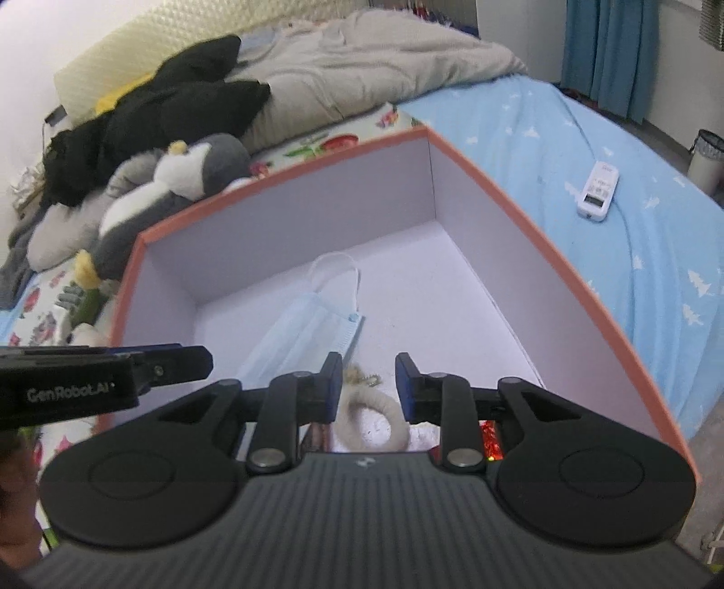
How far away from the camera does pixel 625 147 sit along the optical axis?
1.393 ft

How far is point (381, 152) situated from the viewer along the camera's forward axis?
0.301 metres

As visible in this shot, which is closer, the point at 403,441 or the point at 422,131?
the point at 403,441

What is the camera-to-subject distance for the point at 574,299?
0.163 metres

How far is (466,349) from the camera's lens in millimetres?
270

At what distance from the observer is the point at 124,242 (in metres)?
0.337

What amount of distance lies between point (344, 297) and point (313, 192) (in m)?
0.107

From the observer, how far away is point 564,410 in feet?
0.223

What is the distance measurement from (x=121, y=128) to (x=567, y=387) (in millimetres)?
781

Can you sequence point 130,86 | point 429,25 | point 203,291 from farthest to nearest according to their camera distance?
point 130,86 → point 429,25 → point 203,291

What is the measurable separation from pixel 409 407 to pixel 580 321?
12.8 cm

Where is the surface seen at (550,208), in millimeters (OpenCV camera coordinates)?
(222, -86, 358)

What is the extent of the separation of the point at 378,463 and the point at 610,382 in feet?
0.520

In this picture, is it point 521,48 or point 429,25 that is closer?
point 429,25

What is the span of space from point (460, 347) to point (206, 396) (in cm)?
23.1

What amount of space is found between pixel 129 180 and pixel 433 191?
0.559 metres

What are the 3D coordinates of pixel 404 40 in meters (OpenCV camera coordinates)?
(0.099, -0.650, 0.740)

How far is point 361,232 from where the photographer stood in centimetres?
36.0

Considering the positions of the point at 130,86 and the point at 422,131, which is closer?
the point at 422,131

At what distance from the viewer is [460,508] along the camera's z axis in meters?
0.043

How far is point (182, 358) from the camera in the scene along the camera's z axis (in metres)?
0.151

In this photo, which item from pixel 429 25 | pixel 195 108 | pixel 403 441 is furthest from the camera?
pixel 429 25

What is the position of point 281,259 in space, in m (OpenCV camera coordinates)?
(-0.094, -0.022, 0.357)
